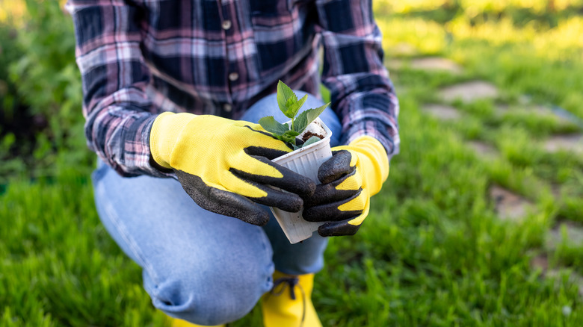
Q: How far off is the white plastic pot near column 306, row 169 from whoever took this picture?
A: about 817 mm
Q: Find the depth of the gardening glove near column 227, row 164.
A: about 791 mm
Q: Taking 400 mm as the threshold, is the blue jeans near column 202, row 240 beyond it from the camera? True or false?
A: true
Q: Can you tell me which is farther away, pixel column 535, row 245 or pixel column 355, row 207?
A: pixel column 535, row 245
Q: Checking: how far is pixel column 193, row 104 from my camera right now?
A: about 1054 mm
Q: What's the camera depth reading for pixel column 175, row 63?
A: about 990 mm
Q: Compute the norm of the vector from the blue jeans near column 202, row 240 to the gardening glove near column 227, row 164.
A: about 163 mm
